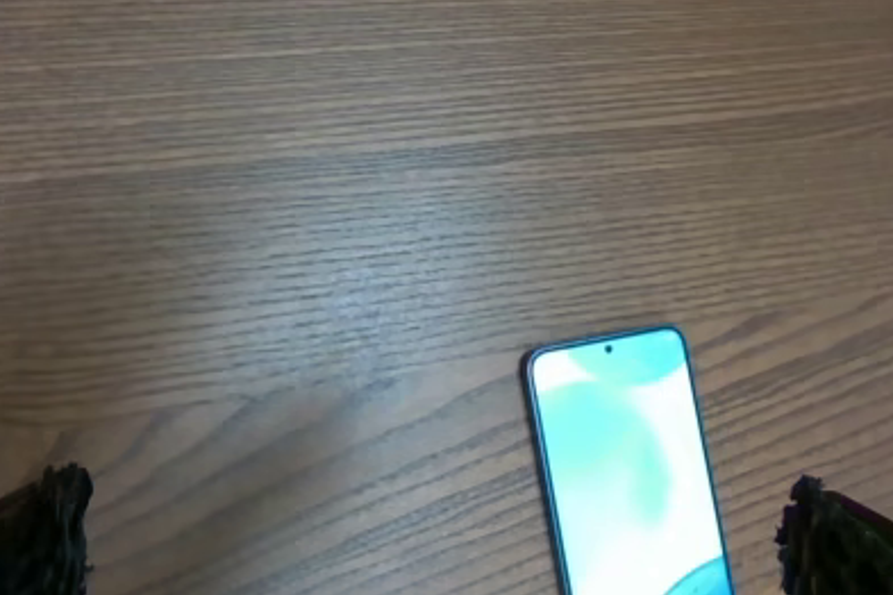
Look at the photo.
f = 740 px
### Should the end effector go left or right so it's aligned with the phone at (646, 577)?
right

